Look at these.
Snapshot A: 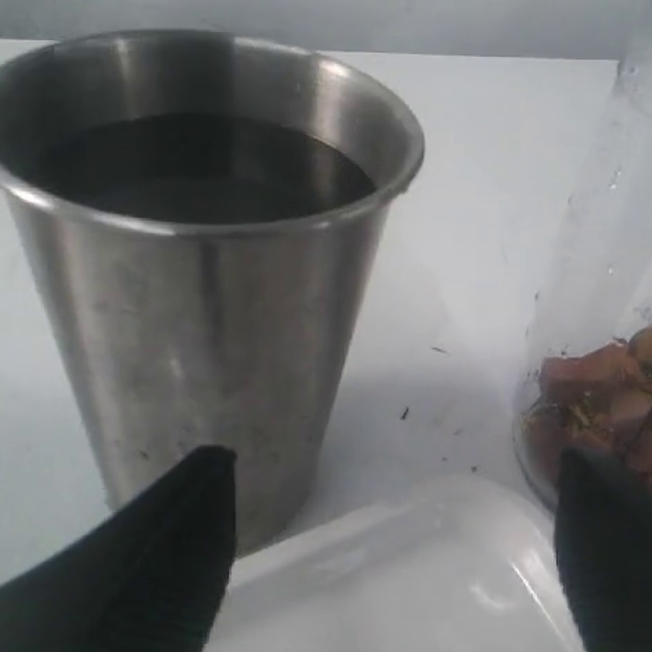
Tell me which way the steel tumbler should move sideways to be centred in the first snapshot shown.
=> right
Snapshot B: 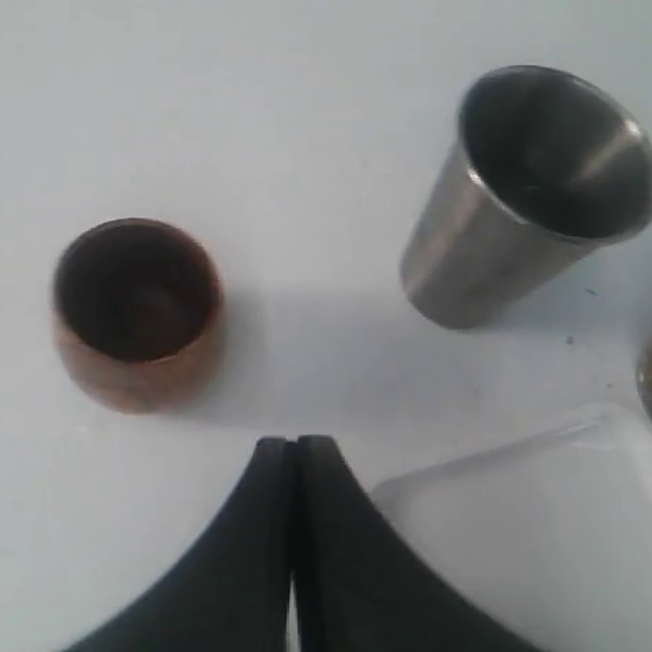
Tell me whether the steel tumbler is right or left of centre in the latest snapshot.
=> right
